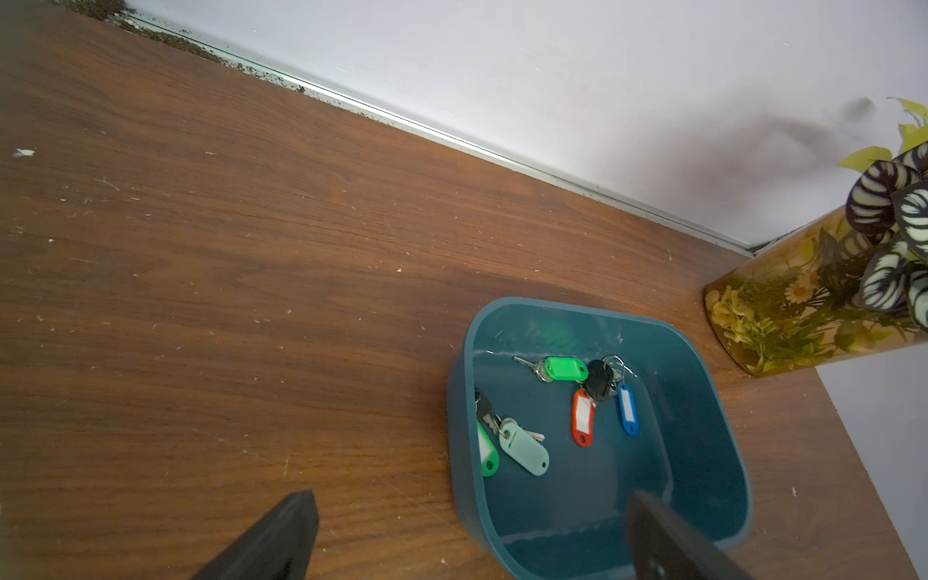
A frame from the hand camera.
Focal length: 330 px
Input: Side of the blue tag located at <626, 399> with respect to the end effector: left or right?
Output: Right, no doubt.
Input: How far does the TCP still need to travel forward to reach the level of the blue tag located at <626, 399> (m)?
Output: Still 0.189 m.
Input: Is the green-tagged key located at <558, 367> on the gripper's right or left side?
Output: Right.
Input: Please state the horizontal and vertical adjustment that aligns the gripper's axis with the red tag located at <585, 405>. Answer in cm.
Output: Aligning the claw with the red tag located at <585, 405> in gripper coordinates takes 11.1 cm right and 11.8 cm down.
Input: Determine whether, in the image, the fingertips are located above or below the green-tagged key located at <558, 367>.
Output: In the image, the fingertips are below the green-tagged key located at <558, 367>.
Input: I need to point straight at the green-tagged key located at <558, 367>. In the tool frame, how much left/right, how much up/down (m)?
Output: Shift 0.089 m right and 0.093 m down.
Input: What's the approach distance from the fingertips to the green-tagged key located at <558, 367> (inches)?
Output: About 7.4 in, forward only.
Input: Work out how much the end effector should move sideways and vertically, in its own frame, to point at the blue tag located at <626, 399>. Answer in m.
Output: It's 0.160 m right and 0.129 m down in the gripper's frame.
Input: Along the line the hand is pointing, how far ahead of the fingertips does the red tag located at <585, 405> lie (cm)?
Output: About 16.9 cm, forward only.
